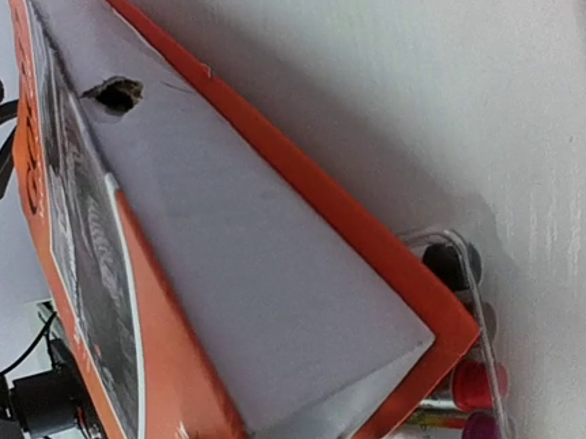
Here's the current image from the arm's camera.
ok so point [70, 400] and point [295, 409], which one is further away from the camera in this shot
Answer in a sentence.
Answer: Point [70, 400] is farther.
Along the viewing direction, how far away is point [244, 190]? Answer in a sentence.
Answer: I'd estimate 11.3 centimeters.
What's the distance to point [67, 86] from the camera position? Answer in a sentence.
Answer: It's 13.2 centimeters away.
what depth is point [506, 307] at
Answer in a sentence.
Answer: I'd estimate 8.5 centimeters.
How far does point [555, 343] lie from the point of view of this shot? Tell me briefly.
Answer: Close to 7.8 centimeters.
Depth of point [157, 392] from the viewer? Tell me briefly.
Answer: 10.1 centimeters, roughly.
What's the as-the-crow-flies distance from point [555, 343] to point [70, 400]? Tell me briefly.
Answer: Approximately 43.1 centimeters.
